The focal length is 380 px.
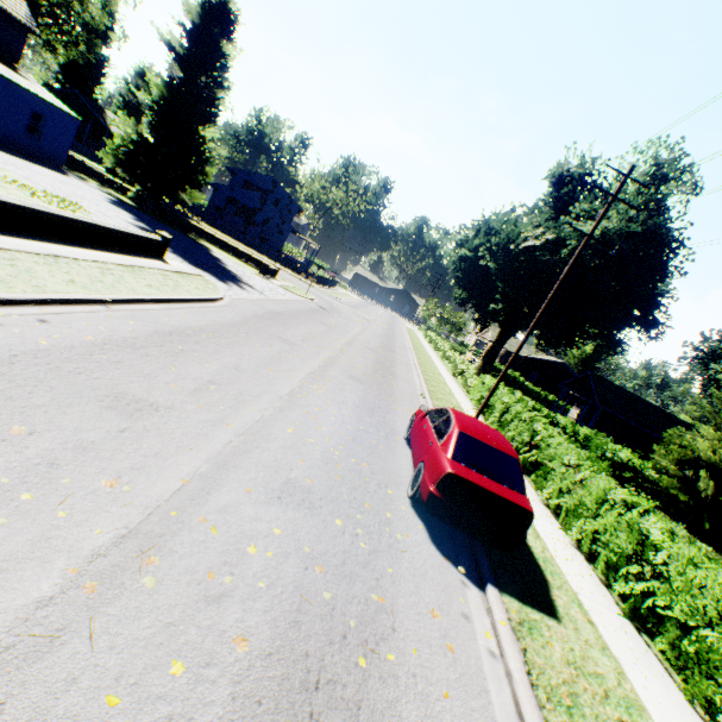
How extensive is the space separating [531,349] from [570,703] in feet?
192

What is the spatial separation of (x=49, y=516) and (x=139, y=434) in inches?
64.9

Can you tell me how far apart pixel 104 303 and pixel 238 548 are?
22.6 feet

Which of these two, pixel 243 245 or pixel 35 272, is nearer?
pixel 35 272

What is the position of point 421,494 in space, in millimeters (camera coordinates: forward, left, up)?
(6538, -1047, -2289)

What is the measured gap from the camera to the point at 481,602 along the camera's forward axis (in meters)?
5.33

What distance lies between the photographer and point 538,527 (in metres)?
8.75

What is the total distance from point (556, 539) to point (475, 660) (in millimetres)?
5407

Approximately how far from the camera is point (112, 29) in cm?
5571

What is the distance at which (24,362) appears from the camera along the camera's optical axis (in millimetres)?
5197

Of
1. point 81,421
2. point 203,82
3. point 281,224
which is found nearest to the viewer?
point 81,421

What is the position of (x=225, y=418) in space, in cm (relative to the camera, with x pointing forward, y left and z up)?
(645, 228, -96)

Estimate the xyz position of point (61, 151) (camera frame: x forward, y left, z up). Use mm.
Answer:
(25521, 19805, 13855)

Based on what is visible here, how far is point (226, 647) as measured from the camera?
3.12 meters

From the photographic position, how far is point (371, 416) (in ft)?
34.2

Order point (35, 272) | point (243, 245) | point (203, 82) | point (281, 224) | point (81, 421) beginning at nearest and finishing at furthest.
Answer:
1. point (81, 421)
2. point (35, 272)
3. point (203, 82)
4. point (243, 245)
5. point (281, 224)

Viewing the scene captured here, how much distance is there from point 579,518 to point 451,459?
5165 millimetres

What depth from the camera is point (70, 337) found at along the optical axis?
6400 mm

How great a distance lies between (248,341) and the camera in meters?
11.1

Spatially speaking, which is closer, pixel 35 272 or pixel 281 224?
pixel 35 272

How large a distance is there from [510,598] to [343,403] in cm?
586

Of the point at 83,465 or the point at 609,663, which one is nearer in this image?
the point at 83,465

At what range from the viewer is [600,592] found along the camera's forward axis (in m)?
7.21
